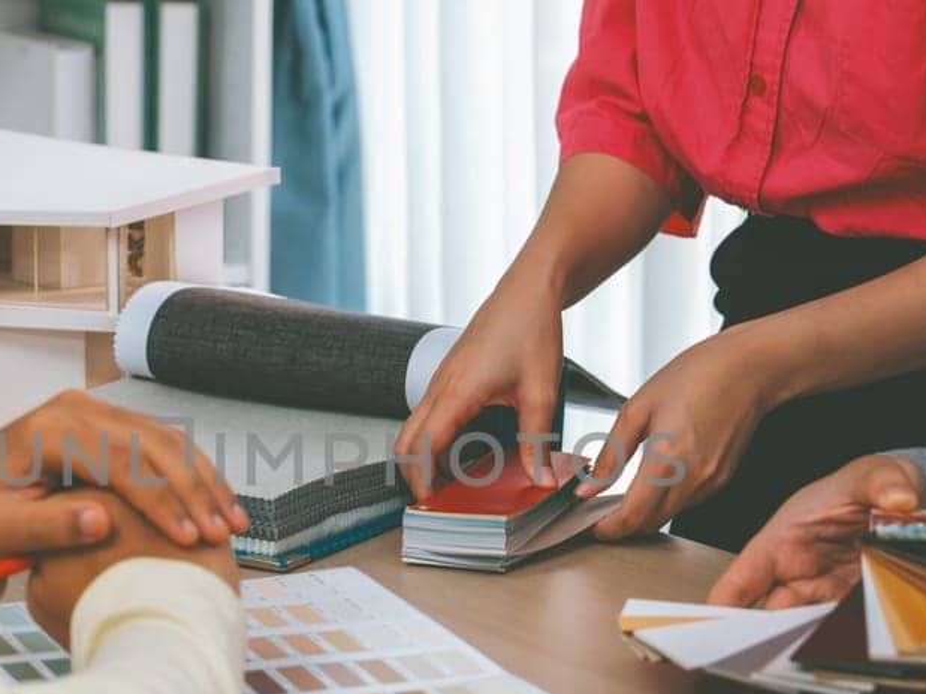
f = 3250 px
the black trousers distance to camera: 2.22 m
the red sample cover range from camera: 2.01 m
